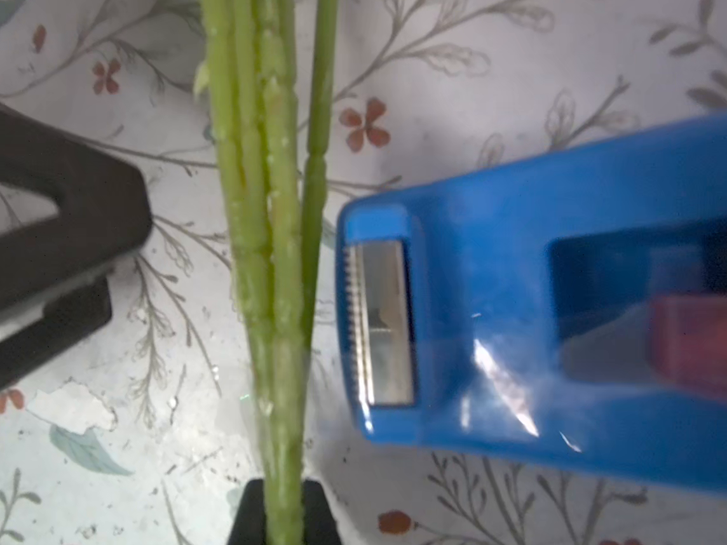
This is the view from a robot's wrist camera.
Q1. please estimate depth for the point at (110, 348)
A1. 12.2 centimetres.

Q2. Where along the depth axis is the point at (540, 13), counting from the camera?
A2. 11.6 centimetres.

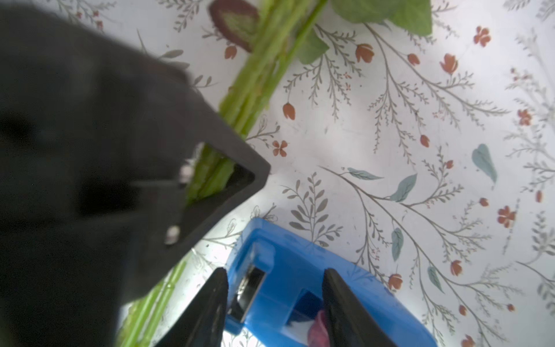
Q3. please estimate depth for the point at (479, 57)
A3. 16.3 centimetres.

Q4. Where along the depth axis is the point at (464, 284), counting from the camera?
A4. 15.5 centimetres.

